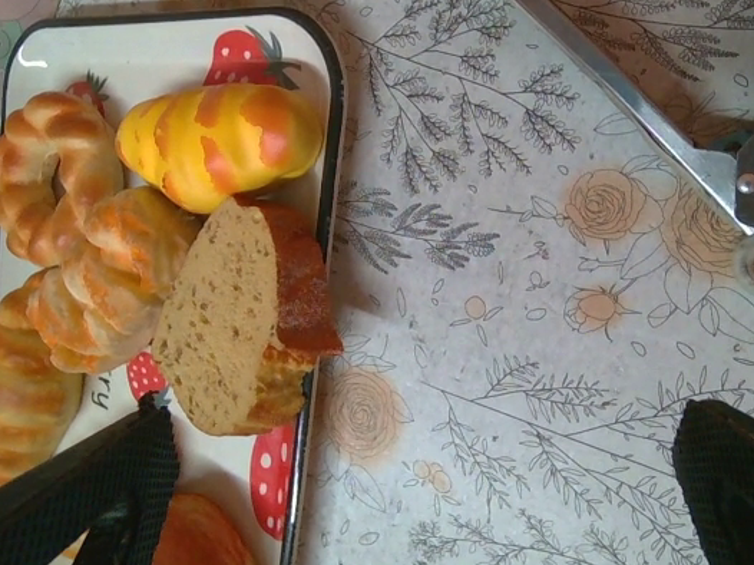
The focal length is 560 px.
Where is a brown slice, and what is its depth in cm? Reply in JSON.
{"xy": [220, 327], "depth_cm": 25.2}
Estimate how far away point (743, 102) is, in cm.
18.6
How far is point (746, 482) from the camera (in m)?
0.076
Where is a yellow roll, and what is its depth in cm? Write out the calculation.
Location: (220, 141)
Edges: (202, 87), (240, 193)
Size in the image = √((240 - 202)² + (193 - 87)²) = 113 px
True size ≈ 5.2 cm
Depth = focal length × true size / size in the image = 560 × 5.2 / 113 = 25.8 cm
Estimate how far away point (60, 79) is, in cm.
35.1
